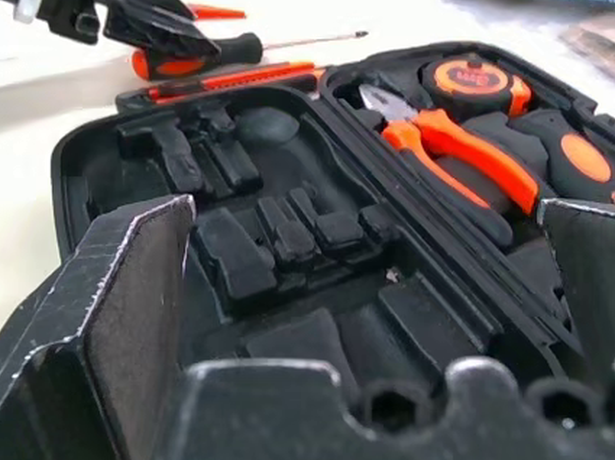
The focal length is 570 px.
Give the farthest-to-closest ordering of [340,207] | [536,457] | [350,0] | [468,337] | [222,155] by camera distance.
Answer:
[350,0] > [222,155] > [340,207] > [468,337] > [536,457]

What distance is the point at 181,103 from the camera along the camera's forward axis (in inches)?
12.73

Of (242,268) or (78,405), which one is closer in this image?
(78,405)

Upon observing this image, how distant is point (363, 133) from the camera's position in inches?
11.80

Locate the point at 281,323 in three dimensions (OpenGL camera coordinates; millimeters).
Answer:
(-10, -36, -227)

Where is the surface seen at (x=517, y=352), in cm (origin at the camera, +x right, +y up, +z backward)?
(7.7, -4.5, -20.9)

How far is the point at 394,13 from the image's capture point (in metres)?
0.497

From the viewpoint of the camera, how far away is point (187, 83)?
375 millimetres

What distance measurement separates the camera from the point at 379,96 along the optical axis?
1.121 feet

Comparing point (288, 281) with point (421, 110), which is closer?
point (288, 281)

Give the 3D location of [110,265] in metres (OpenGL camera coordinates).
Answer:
(-0.023, -0.004, -0.067)

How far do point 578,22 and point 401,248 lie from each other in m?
0.349

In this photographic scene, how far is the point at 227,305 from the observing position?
234 millimetres

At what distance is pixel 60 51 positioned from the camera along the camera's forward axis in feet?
1.422

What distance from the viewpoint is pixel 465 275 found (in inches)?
9.11

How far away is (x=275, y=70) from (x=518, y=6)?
270 millimetres

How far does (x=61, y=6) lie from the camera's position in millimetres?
339

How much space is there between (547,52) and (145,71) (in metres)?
0.308

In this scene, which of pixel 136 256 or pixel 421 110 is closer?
pixel 136 256

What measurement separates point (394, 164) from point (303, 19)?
25.8 centimetres

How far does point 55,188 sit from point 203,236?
0.239ft

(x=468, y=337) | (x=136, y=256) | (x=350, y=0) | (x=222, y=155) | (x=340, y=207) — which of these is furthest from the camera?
(x=350, y=0)

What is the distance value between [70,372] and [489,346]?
0.184 m
